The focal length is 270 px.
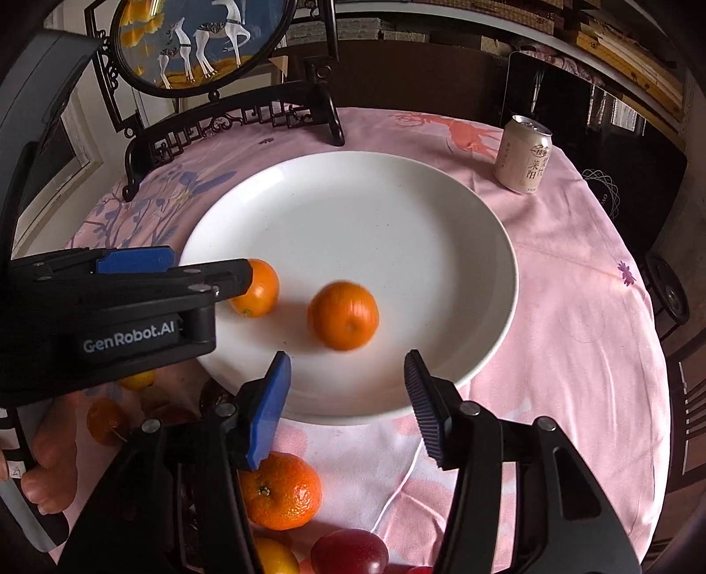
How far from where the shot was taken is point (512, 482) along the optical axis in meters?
0.110

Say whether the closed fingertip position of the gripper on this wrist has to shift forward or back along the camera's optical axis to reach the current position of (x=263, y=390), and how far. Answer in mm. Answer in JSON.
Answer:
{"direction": "back", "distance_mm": 41}

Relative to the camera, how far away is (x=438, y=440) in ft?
0.232

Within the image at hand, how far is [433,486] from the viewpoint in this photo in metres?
0.119

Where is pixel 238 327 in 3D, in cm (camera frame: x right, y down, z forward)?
(-7.7, 2.7, 17.6)

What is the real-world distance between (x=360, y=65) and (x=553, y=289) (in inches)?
40.92

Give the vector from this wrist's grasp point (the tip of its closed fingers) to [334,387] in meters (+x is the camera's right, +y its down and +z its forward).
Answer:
(-0.010, 0.022, 0.025)

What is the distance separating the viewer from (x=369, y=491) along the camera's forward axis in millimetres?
121

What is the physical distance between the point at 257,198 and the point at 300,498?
24.5 cm

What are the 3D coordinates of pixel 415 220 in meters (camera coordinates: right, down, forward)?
(0.060, -0.062, 0.238)

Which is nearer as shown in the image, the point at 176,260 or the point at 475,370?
the point at 475,370

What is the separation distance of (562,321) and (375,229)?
0.595ft

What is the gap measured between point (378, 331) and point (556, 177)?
14.94 inches

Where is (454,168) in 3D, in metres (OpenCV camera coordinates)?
(0.135, -0.153, 0.307)

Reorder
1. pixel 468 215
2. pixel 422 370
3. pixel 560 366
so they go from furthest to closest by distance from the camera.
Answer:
1. pixel 468 215
2. pixel 560 366
3. pixel 422 370

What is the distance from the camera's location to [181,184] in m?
0.319

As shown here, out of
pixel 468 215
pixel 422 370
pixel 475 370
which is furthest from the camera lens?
pixel 468 215

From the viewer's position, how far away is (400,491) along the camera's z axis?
0.119 m

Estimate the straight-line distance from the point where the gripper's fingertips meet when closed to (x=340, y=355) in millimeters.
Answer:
39

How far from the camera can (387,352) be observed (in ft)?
0.550

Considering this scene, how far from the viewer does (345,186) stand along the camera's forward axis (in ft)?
0.860

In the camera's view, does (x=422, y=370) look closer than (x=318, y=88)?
Yes

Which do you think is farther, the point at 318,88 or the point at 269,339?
the point at 318,88

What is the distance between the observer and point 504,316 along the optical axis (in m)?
0.145

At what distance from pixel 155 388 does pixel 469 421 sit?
7.45 inches

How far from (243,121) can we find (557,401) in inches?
20.76

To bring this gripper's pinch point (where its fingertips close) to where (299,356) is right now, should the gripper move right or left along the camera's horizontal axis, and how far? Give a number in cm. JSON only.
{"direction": "left", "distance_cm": 3.3}
